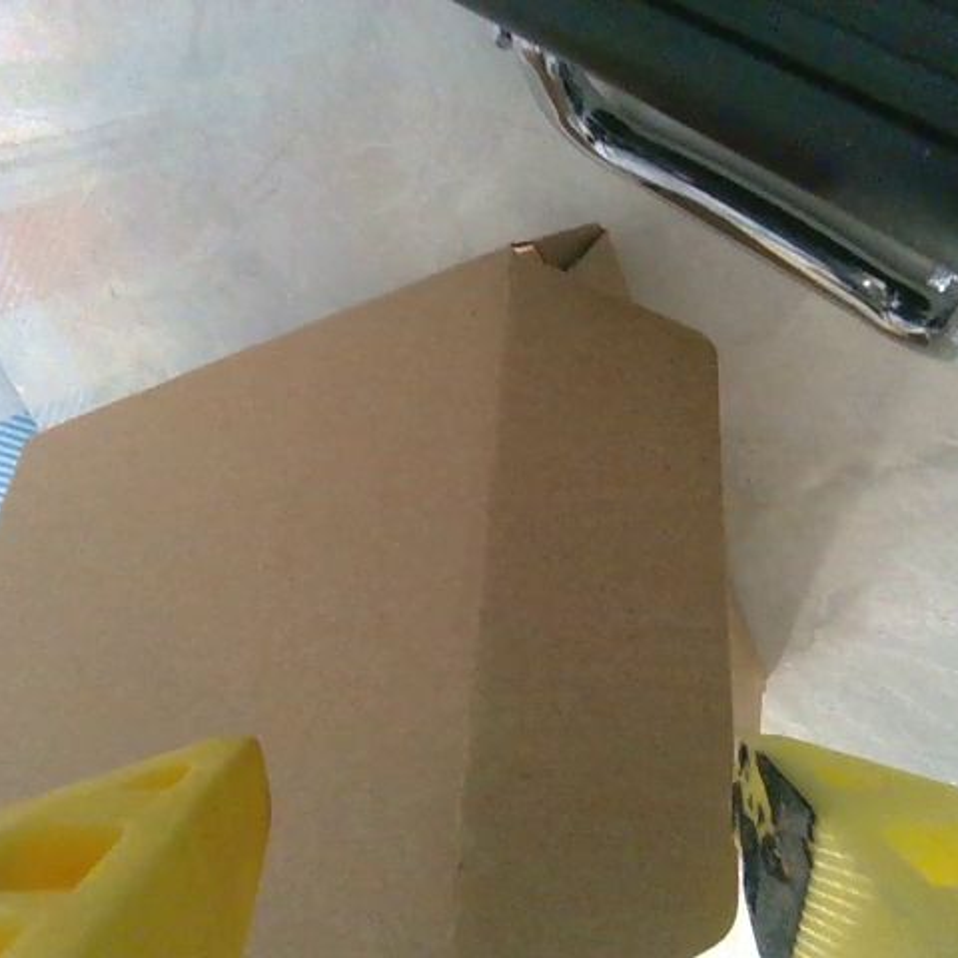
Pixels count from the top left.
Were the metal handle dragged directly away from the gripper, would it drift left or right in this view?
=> right
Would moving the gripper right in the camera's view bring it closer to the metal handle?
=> yes
